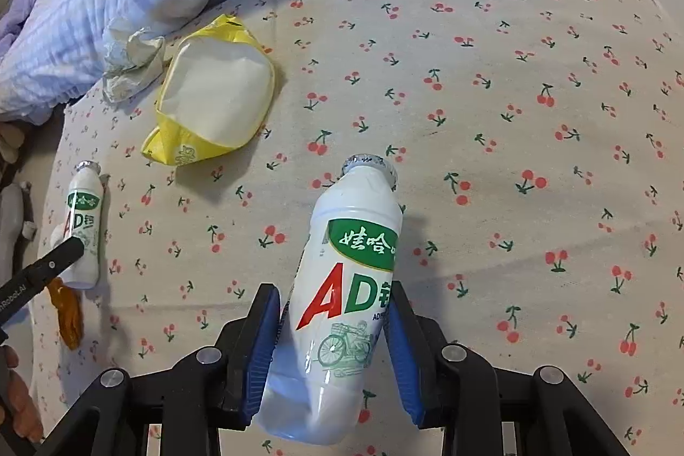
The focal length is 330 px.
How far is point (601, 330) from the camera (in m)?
0.121
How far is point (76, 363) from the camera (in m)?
0.212
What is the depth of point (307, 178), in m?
0.199
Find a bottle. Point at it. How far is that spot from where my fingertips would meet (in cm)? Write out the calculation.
Where the fingertips would meet: pixel (334, 300), depth ≈ 12.9 cm
Bottle: pixel (339, 299), depth ≈ 10.3 cm
Ahead = object depth - fingertip depth = 10.3 - 12.9 = -2.6 cm
Right of the fingertips ≈ 0.1 cm
Down from the fingertips ≈ -0.8 cm
Straight-line distance = sqrt(ahead^2 + right^2 + down^2) = sqrt((-2.6)^2 + 0.1^2 + (-0.8)^2) = 2.7 cm
